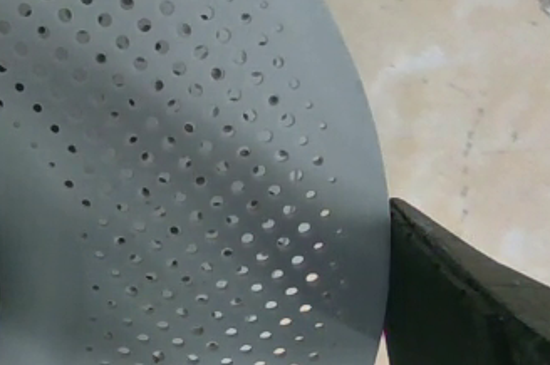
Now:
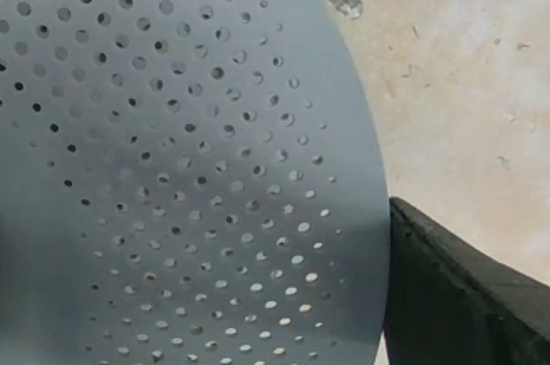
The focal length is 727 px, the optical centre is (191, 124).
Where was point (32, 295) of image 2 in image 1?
moved
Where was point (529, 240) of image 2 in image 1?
out of view
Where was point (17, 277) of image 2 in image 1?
moved
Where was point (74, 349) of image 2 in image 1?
moved
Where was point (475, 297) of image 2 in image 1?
on the gripper
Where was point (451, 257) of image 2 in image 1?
on the gripper
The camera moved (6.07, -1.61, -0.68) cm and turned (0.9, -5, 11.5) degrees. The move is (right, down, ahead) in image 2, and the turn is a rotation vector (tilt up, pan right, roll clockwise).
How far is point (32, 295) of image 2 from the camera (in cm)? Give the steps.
Match in image 1: it moved, so can't triangulate
Depth by eye ≈ 13.3 cm
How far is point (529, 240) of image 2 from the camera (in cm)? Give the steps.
Match in image 1: out of view, so can't triangulate
Depth by eye ≈ 20.0 cm
